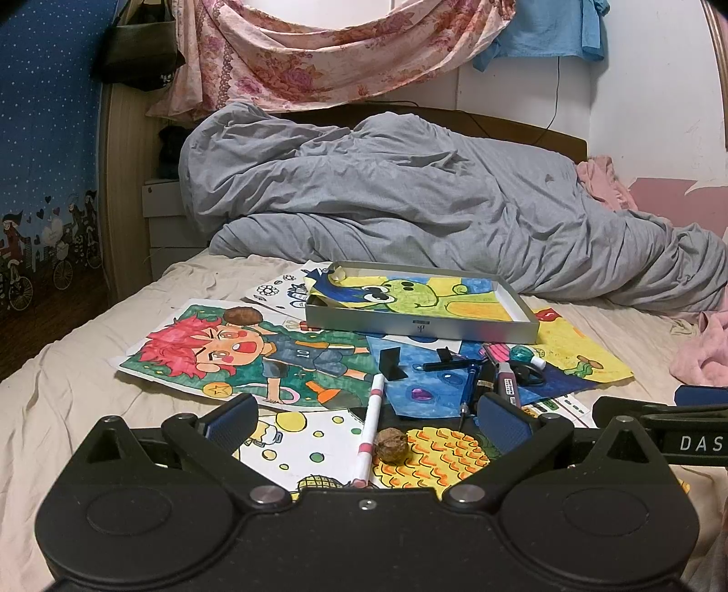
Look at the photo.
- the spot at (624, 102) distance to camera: 0.966 m
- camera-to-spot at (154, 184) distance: 1.033 m
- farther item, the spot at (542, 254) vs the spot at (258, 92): the spot at (258, 92)
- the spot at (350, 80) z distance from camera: 1.132 m
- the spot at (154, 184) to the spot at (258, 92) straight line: 0.543 m
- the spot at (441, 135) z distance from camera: 0.910 m
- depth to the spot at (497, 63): 1.190 m
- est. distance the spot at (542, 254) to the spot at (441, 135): 0.495 m
